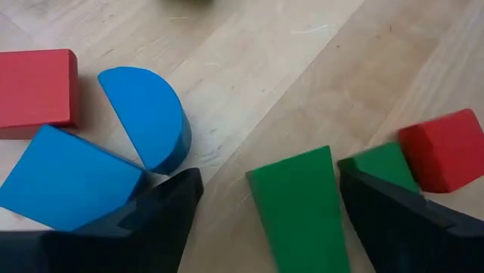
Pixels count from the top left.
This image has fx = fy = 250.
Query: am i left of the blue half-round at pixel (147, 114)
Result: Nope.
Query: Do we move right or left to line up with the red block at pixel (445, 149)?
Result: Right.
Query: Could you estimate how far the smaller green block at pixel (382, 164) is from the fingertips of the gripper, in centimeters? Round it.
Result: Roughly 5 cm.
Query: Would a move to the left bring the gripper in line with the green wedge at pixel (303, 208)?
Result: Nope.
